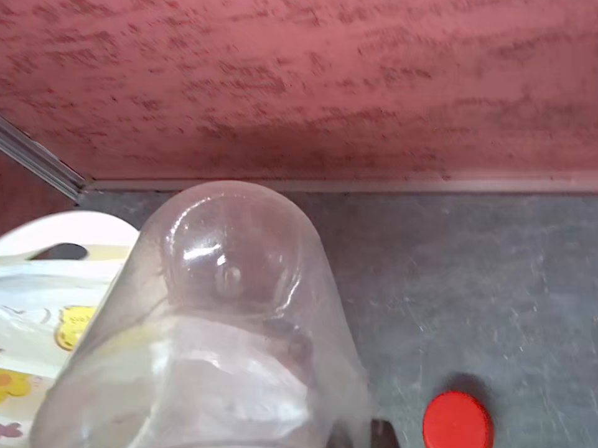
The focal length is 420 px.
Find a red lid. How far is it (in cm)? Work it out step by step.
Position in the image: (458, 432)
Opposite edges: (423, 432), (493, 432)
Span in the image = 493 - 423 = 70 px
True span ~ 6.7 cm
Depth = focal length * true span / span in the image = 420 * 6.7 / 70 = 40.2 cm
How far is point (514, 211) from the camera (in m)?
0.541
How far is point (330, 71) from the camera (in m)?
0.477
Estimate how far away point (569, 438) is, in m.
0.410
